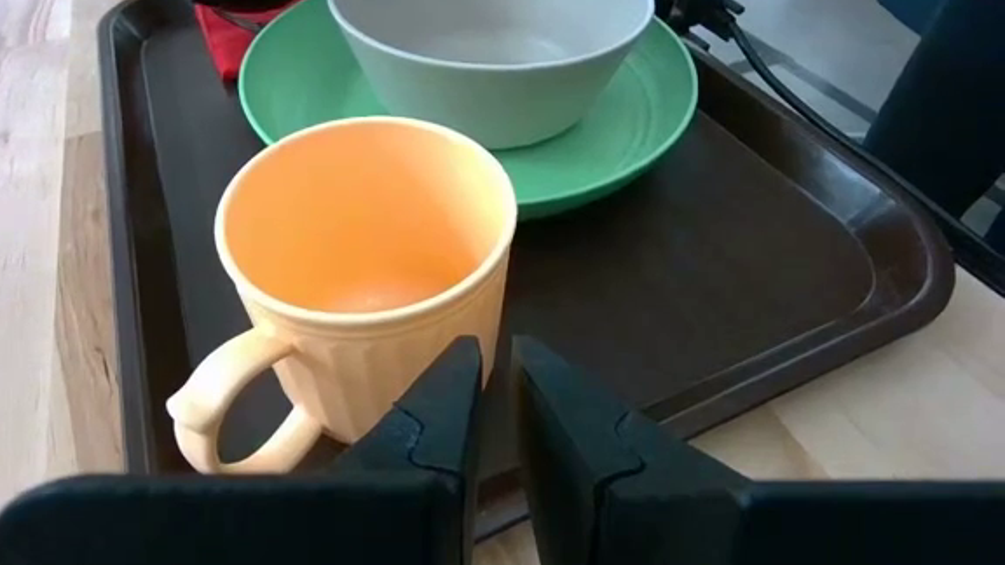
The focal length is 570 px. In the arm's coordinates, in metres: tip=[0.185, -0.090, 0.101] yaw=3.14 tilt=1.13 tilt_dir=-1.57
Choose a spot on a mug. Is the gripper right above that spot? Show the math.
Mug: pixel (369, 281)
Going straight down, the gripper lands at: (487, 538)
Error right in the image ≈ -0.045 m
Error up in the image ≈ 0.097 m
Image right, in the arm's axes = (cos(yaw), sin(yaw)) = (cos(3.14), sin(3.14)) = (-1.000, 0.002)
Image up, in the arm's axes = (-sin(yaw), cos(yaw)) = (-0.002, -1.000)
Move = error right × image right + error up × image up = -0.045 × (-1.000, 0.002) + 0.097 × (-0.002, -1.000) = (0.045, -0.097) m
New position = tip + move = (0.185, -0.090) + (0.045, -0.097) = (0.230, -0.187) m
Distance to move = √(0.045² + (-0.097)²) = 0.107 m
Lined up (within 0.02 m)? 0.107 ≥ 0.02, so no
